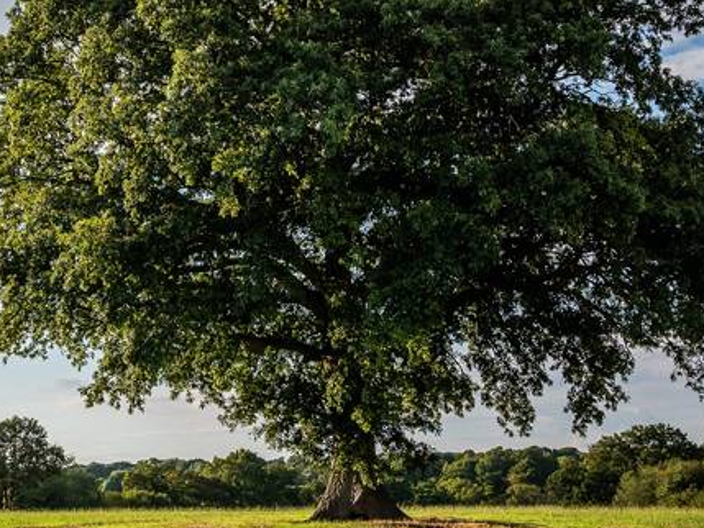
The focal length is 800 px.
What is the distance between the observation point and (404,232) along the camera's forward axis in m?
23.7

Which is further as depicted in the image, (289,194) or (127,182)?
(289,194)

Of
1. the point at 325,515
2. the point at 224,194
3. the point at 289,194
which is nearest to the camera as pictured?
the point at 224,194

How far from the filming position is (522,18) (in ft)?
78.1

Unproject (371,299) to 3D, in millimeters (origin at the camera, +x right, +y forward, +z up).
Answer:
(435, 23176, -975)

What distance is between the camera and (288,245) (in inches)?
1069

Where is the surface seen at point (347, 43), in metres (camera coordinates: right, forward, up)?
(-0.25, 24.16, 6.52)

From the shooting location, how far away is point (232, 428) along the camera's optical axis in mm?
34076

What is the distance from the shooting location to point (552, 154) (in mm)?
22765

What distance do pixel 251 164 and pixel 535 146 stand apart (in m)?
7.58

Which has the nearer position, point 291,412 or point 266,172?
point 266,172

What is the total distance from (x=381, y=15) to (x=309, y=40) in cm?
216

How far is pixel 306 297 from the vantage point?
1146 inches

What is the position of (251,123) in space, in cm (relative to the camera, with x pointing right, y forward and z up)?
(-274, 2157, 379)

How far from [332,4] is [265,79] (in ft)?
11.9

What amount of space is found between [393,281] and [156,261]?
7.08 m

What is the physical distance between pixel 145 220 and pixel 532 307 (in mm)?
14409

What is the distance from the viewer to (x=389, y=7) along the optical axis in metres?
22.7

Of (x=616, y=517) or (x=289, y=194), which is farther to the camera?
(x=616, y=517)

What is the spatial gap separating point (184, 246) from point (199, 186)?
8.01 feet

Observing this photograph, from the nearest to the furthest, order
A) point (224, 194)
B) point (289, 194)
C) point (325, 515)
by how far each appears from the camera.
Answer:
point (224, 194)
point (289, 194)
point (325, 515)

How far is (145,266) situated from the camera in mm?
23610

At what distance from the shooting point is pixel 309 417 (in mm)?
31044
